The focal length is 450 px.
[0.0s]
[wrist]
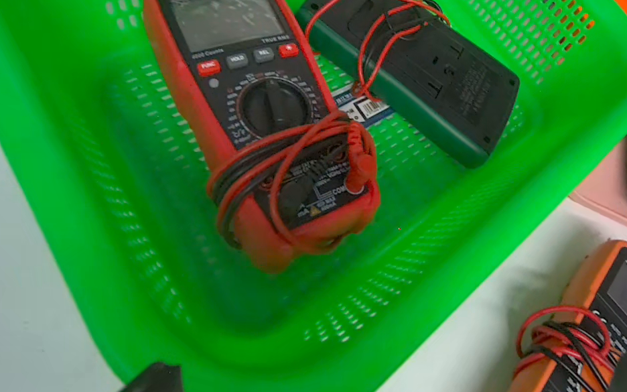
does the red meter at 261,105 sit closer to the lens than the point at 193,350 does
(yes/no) no
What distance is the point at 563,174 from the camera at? ~8.7 inches
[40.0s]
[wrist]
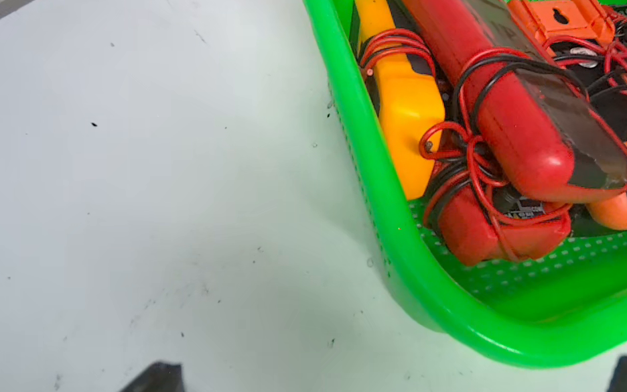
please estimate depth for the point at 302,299 ~10.3 inches
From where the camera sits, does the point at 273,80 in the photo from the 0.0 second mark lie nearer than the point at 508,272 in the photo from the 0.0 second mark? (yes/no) yes
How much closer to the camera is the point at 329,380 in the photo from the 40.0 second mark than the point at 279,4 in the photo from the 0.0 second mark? 1.5 inches
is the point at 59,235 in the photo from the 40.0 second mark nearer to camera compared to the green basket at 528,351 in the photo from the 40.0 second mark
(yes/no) no
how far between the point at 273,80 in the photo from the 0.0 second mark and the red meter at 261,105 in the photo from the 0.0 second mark ~0.6 inches
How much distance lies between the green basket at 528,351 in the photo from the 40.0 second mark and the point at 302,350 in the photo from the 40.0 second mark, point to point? ~4.8 inches
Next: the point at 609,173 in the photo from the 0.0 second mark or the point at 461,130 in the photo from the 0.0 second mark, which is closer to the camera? the point at 461,130 in the photo from the 0.0 second mark
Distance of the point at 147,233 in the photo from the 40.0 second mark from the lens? ~10.5 inches
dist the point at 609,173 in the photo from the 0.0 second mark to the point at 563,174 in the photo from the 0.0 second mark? ~7.1 inches
